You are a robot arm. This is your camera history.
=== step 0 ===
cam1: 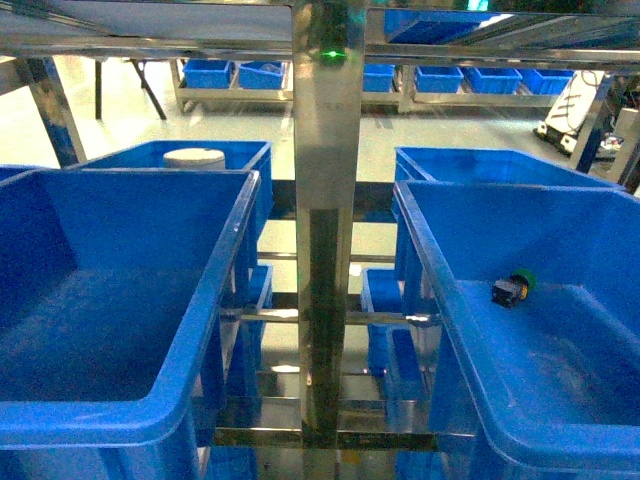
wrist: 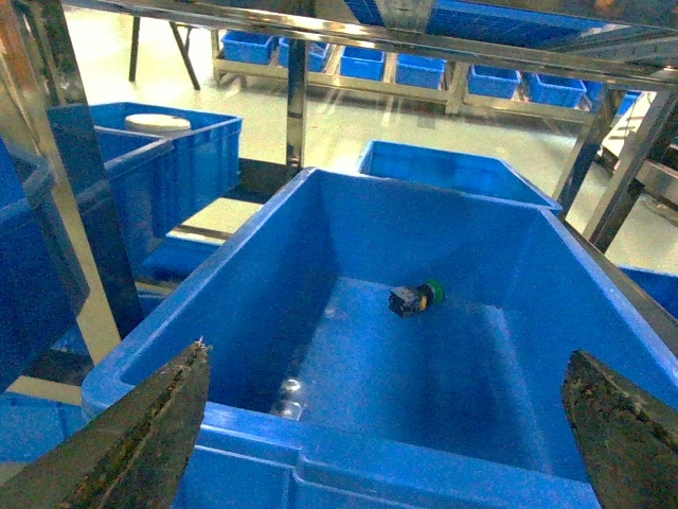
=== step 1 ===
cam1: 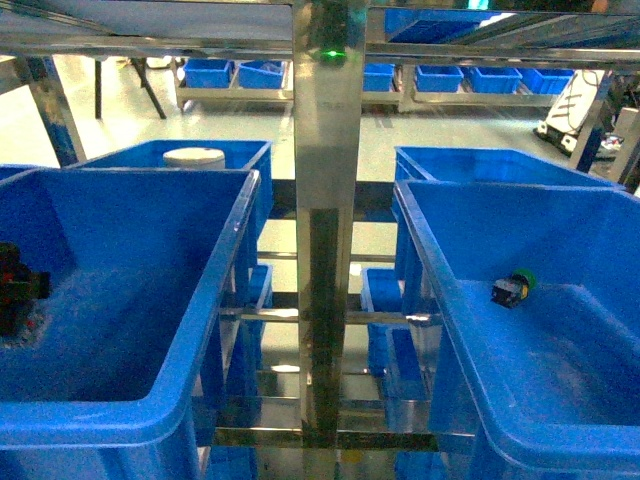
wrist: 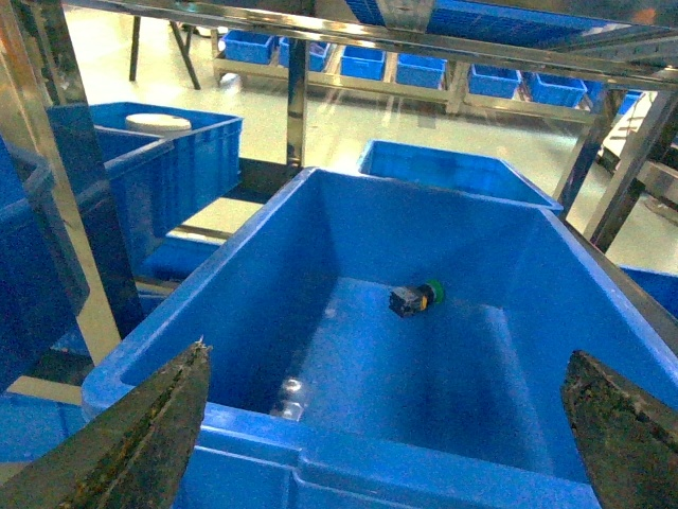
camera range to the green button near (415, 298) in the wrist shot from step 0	60.4 centimeters.
